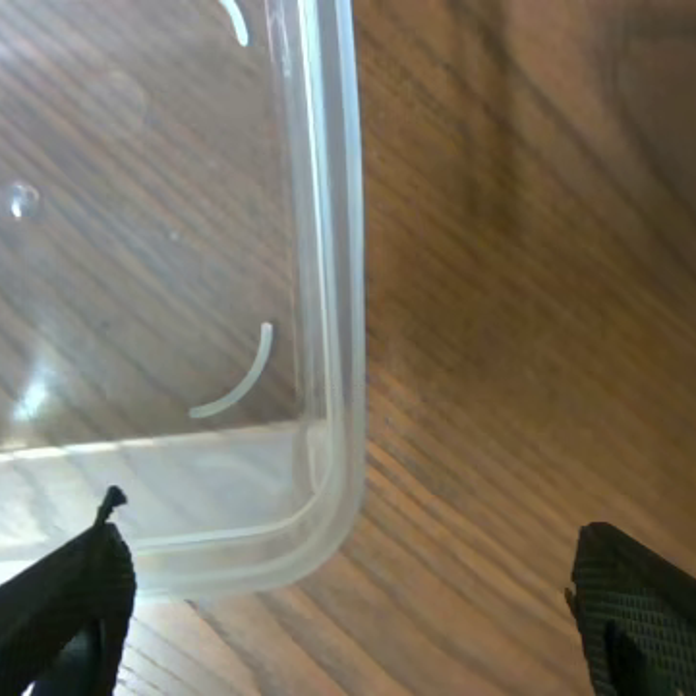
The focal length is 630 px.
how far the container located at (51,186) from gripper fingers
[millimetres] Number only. 166
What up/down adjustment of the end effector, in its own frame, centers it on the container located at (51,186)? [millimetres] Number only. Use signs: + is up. 34
